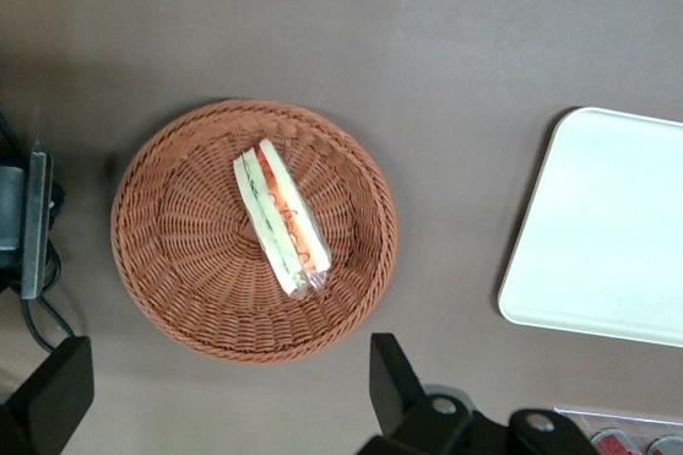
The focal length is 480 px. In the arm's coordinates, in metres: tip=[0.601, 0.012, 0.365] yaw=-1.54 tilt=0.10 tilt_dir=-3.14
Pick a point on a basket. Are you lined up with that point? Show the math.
Basket: at (174, 238)
Going straight down, the gripper lands at: (280, 146)
Offset right in the image ≈ -0.121 m
Offset up in the image ≈ -0.104 m
Image right, in the arm's axes = (cos(yaw), sin(yaw)) = (cos(-1.54), sin(-1.54)) = (0.031, -1.000)
Image up, in the arm's axes = (-sin(yaw), cos(yaw)) = (1.000, 0.031)
Move = offset right * image right + offset up * image up = -0.121 * (0.031, -1.000) + (-0.104) * (1.000, 0.031) = (-0.108, 0.118) m
New position = tip + move = (0.601, 0.012) + (-0.108, 0.118) = (0.493, 0.130) m
Distance to move = sqrt((-0.108)^2 + 0.118^2) = 0.160 m
Lined up (within 0.02 m)? 0.160 >= 0.02, so no
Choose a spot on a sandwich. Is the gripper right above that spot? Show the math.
Sandwich: at (282, 217)
Going straight down, the gripper lands at: (280, 146)
Offset right in the image ≈ 0.002 m
Offset up in the image ≈ -0.053 m
Image right, in the arm's axes = (cos(yaw), sin(yaw)) = (cos(-1.54), sin(-1.54)) = (0.031, -1.000)
Image up, in the arm's axes = (-sin(yaw), cos(yaw)) = (1.000, 0.031)
Move = offset right * image right + offset up * image up = 0.002 * (0.031, -1.000) + (-0.053) * (1.000, 0.031) = (-0.053, -0.004) m
New position = tip + move = (0.601, 0.012) + (-0.053, -0.004) = (0.548, 0.008) m
Distance to move = sqrt((-0.053)^2 + (-0.004)^2) = 0.053 m
Lined up (within 0.02 m)? 0.053 >= 0.02, so no
